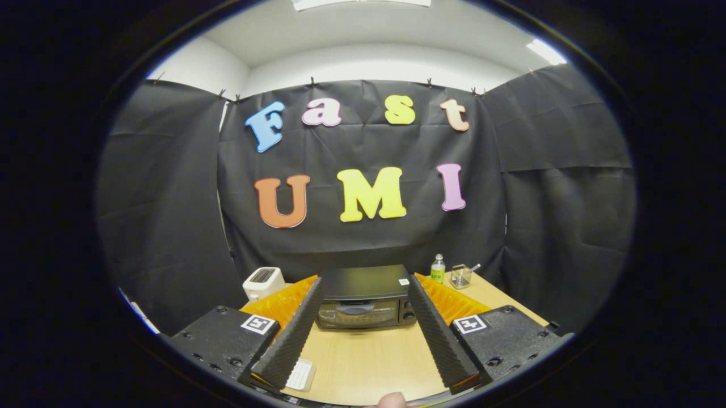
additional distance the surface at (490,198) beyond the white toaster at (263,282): 428 mm.
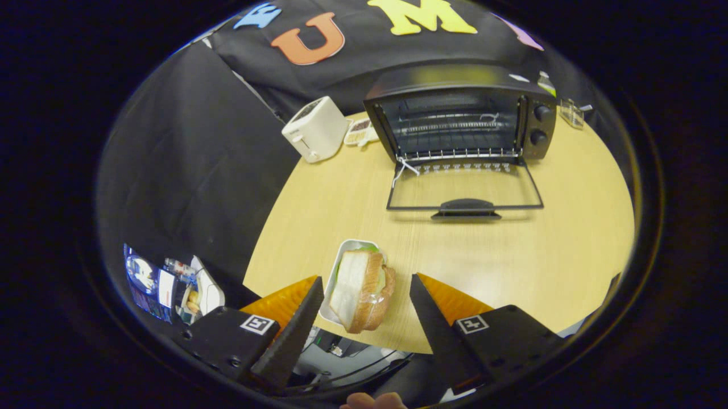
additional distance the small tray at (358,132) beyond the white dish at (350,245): 252 mm.
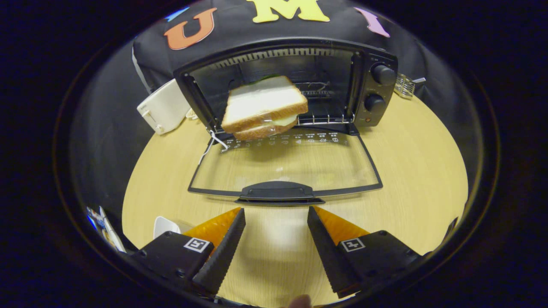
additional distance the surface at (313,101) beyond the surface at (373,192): 112 mm.
